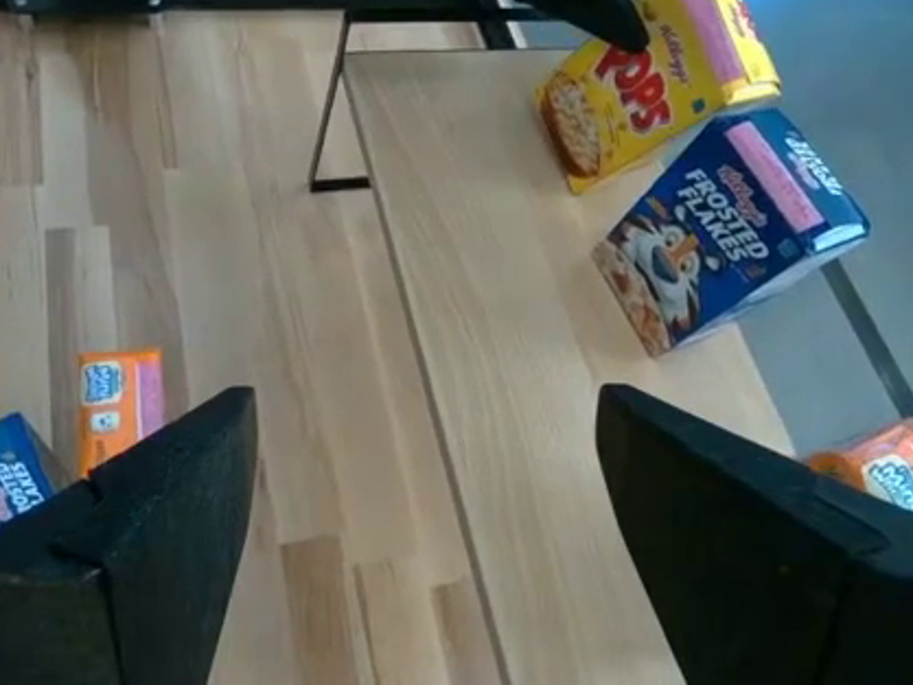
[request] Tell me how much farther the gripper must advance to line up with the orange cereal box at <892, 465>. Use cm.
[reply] Roughly 11.6 centimetres ahead of the tips.
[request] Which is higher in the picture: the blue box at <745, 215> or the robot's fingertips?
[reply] The blue box at <745, 215> is higher in the picture.
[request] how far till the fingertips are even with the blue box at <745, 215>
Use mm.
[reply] Something like 209 millimetres.
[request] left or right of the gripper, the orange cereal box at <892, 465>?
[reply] Easy: right.
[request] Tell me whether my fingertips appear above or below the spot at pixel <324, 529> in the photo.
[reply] In the photo, the fingertips are above the spot at pixel <324, 529>.
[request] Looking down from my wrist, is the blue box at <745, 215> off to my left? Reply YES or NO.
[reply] NO
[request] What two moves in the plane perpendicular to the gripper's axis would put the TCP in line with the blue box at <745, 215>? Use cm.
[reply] The gripper should go 15.6 centimetres right and 2.3 centimetres down.
